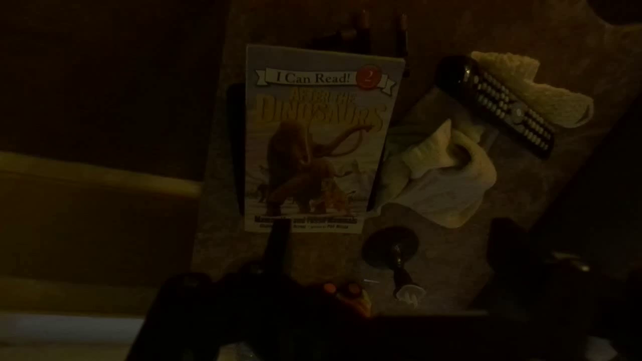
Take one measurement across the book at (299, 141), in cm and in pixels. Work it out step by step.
True size ≈ 15.3 cm
Edge pixels: (246, 137), (382, 148)
Apparent size = √((382 - 246)² + (148 - 137)²) = 136 px
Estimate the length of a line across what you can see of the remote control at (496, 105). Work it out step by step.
True size ≈ 4.7 cm
Edge pixels: (485, 121), (509, 89)
Apparent size = √((509 - 485)² + (121 - 89)²) = 40 px
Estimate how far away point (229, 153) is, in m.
0.47
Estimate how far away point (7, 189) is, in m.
0.96
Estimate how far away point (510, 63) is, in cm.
41.6
